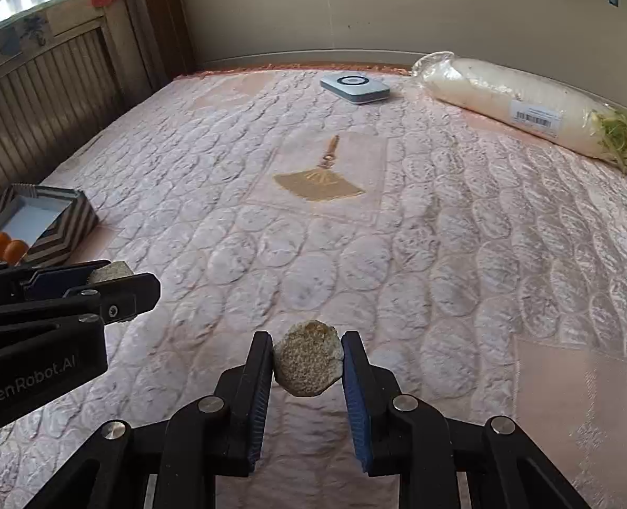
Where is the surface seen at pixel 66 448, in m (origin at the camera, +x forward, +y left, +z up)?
(0.118, 0.139, -0.110)

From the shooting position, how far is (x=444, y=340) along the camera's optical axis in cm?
15.4

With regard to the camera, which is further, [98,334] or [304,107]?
[304,107]

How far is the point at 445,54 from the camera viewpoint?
312 mm

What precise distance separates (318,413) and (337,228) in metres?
0.121

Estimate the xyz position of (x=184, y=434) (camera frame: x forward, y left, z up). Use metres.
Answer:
(0.061, 0.029, -0.041)

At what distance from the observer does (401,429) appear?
69 mm

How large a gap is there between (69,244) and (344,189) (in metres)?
0.238

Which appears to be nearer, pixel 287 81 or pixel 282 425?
pixel 282 425

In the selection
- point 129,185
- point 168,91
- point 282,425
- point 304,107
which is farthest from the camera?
point 168,91

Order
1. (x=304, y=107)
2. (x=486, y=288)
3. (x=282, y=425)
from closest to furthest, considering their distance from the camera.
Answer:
(x=282, y=425) < (x=486, y=288) < (x=304, y=107)

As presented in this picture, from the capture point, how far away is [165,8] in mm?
559

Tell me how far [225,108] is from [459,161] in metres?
0.302

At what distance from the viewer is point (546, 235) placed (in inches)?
7.63

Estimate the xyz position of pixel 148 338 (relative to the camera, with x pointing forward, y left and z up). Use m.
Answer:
(0.169, 0.097, -0.049)

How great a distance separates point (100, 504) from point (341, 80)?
17.52 inches

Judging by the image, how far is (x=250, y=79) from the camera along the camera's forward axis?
47.1 cm

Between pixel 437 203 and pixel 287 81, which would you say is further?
pixel 287 81

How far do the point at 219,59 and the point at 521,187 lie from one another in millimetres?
771

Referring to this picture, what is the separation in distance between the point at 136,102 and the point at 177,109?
0.319 metres

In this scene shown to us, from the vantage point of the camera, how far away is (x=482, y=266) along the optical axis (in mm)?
183

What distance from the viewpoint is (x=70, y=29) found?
38.1cm

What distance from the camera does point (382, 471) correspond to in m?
0.063
